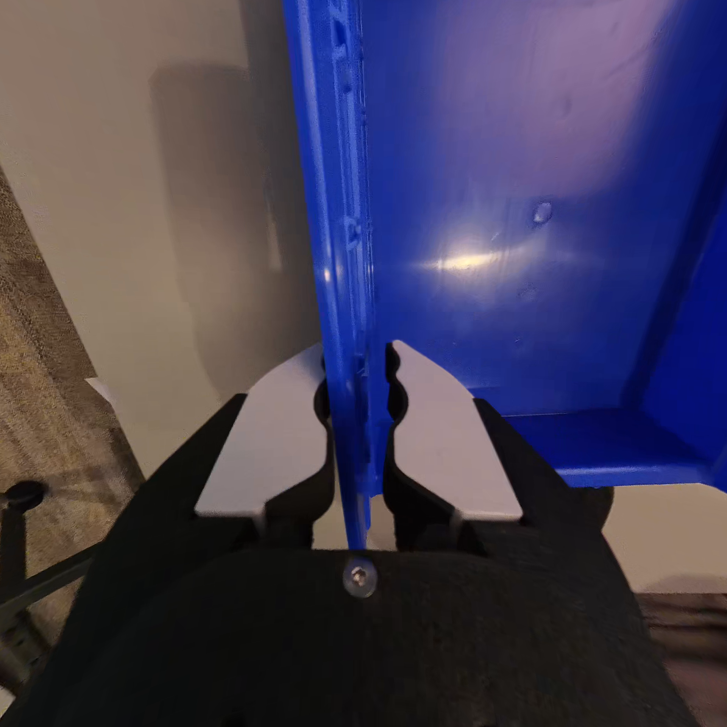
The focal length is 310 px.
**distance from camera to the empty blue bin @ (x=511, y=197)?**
16.0 cm.

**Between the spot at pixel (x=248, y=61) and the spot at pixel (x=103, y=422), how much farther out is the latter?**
98.0 cm.

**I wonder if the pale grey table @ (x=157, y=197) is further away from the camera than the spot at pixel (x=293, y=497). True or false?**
True.

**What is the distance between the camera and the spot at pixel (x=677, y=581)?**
30.4 cm.

